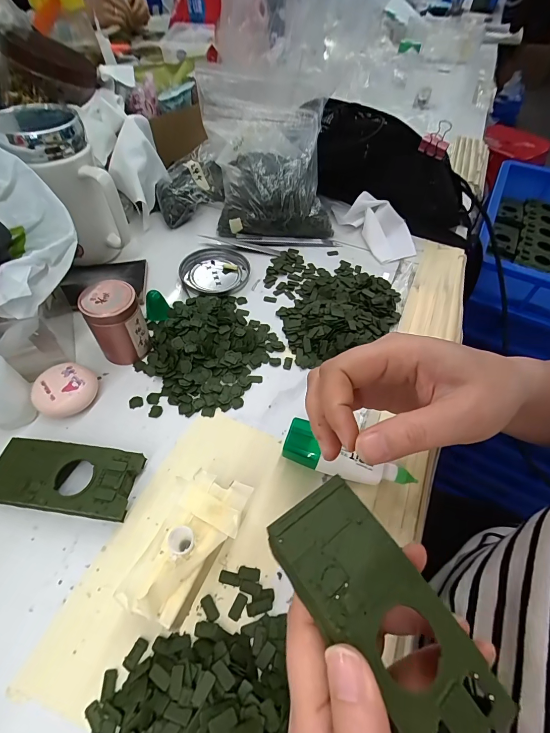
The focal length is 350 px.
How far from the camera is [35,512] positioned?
0.806ft

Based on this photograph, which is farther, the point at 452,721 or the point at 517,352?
the point at 517,352

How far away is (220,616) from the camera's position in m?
0.217

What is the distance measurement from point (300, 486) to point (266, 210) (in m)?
0.325

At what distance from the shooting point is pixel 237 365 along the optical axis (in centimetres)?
32.7

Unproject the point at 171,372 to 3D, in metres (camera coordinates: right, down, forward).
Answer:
(-0.094, 0.005, 0.316)

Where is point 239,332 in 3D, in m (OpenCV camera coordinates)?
(-0.035, -0.034, 0.345)

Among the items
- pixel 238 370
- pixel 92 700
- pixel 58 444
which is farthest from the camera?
pixel 238 370

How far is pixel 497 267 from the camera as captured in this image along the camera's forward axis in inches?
18.50

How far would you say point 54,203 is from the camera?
295 mm

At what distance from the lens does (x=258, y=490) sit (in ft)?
0.860

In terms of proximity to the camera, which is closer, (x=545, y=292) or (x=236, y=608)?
(x=236, y=608)

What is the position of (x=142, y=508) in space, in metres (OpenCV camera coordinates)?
(-0.096, 0.103, 0.252)

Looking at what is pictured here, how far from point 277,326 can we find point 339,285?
0.089 meters

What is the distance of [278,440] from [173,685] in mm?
160

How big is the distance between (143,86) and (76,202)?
247 mm

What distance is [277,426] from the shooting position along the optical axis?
0.972 ft

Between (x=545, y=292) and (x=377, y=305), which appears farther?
(x=545, y=292)

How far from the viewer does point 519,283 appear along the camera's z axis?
18.82 inches

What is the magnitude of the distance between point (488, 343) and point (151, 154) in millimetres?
563

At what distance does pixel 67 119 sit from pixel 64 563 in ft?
1.207

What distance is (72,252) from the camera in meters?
0.288

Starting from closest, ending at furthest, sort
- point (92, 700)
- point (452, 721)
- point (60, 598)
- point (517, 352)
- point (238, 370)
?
point (452, 721) < point (92, 700) < point (60, 598) < point (238, 370) < point (517, 352)
